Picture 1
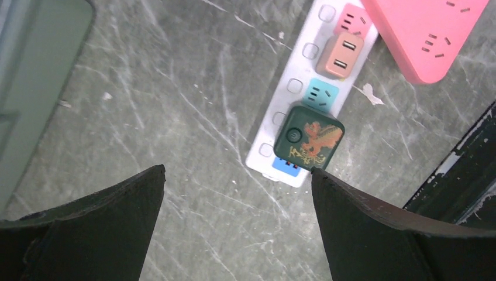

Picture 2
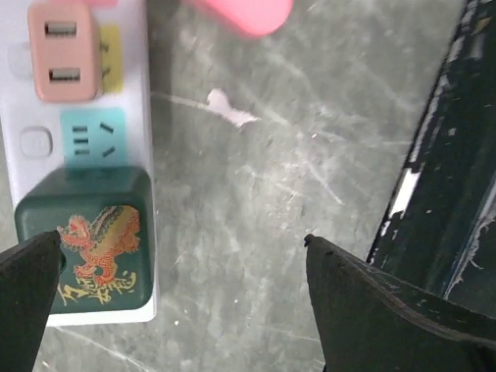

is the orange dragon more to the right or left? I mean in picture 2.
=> Left.
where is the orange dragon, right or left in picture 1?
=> Right.
